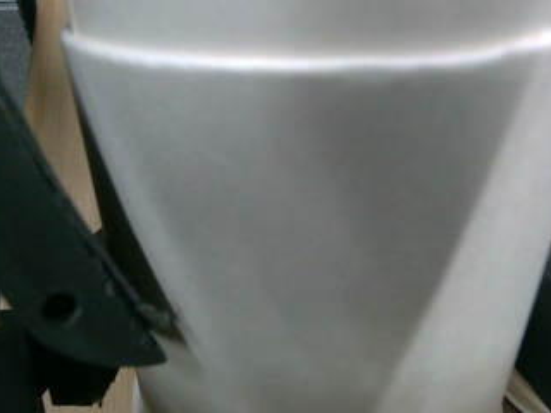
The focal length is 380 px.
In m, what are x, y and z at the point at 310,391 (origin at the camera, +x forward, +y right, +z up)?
(0.060, 0.006, -0.030)

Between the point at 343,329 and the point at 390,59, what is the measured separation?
1.49 inches

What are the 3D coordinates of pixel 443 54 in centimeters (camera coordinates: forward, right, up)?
(3.9, 1.8, 1.6)

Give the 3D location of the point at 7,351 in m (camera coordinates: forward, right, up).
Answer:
(0.059, -0.042, -0.023)

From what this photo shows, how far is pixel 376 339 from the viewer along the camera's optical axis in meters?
0.06

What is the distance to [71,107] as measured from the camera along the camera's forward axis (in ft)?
0.65

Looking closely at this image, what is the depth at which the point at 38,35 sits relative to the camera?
21.6cm

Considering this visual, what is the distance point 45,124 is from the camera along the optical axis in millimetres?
192

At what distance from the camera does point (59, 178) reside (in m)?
0.18

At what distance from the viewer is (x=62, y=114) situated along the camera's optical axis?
0.20 metres

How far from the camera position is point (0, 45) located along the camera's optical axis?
0.99 m

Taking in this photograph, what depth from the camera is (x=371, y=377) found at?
6.0cm

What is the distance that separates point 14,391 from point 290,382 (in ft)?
0.13

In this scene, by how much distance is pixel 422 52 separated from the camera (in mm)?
39
